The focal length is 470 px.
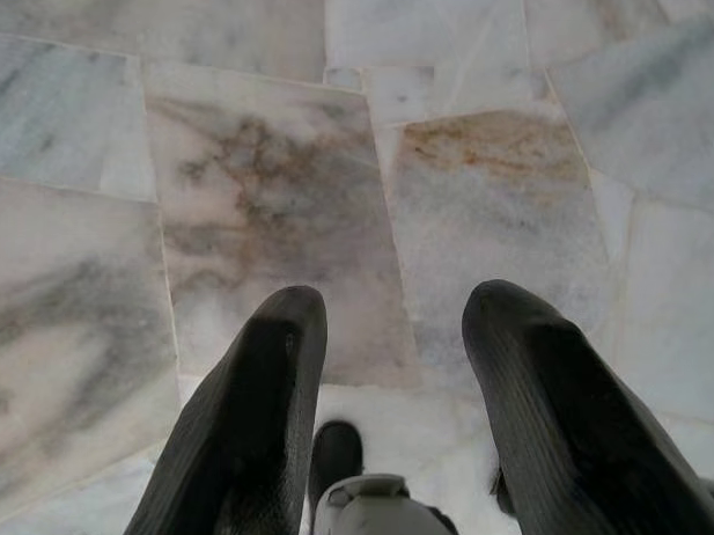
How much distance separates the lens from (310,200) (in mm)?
691

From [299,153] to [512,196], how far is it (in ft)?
1.080

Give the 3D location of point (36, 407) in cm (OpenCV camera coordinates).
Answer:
(-42.5, 18.5, 62.4)

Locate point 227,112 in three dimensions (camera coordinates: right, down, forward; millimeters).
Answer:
(-193, -229, 704)

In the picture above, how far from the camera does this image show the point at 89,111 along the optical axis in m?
0.694

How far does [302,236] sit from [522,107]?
0.409 m

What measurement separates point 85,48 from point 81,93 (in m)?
0.073

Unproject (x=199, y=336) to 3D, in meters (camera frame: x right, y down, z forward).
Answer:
(-0.217, 0.095, 0.650)

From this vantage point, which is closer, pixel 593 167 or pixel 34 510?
pixel 34 510

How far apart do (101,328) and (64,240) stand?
135 millimetres

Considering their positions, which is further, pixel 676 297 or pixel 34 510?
pixel 676 297

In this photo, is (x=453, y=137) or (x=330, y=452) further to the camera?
(x=453, y=137)

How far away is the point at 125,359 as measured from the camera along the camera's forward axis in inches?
25.16

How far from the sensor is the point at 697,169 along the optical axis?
0.782 m

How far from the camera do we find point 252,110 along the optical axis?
707 mm

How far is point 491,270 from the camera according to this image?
0.697 m

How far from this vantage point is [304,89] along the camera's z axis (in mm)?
719

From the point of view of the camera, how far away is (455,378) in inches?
26.25

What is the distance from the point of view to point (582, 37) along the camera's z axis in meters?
0.799

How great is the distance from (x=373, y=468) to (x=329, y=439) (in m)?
0.075

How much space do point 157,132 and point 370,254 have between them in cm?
35.9
